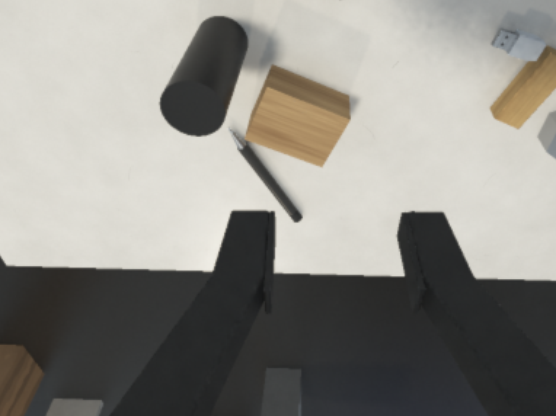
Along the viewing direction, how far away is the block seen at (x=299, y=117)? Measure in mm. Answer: 318 mm
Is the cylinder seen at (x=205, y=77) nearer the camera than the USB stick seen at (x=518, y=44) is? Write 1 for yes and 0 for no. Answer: 1
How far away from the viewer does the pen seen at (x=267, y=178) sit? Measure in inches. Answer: 15 in
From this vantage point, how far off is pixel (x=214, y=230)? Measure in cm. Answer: 46 cm
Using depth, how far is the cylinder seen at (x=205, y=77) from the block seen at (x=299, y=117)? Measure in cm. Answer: 9 cm
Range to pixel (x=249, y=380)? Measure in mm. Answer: 2214 mm
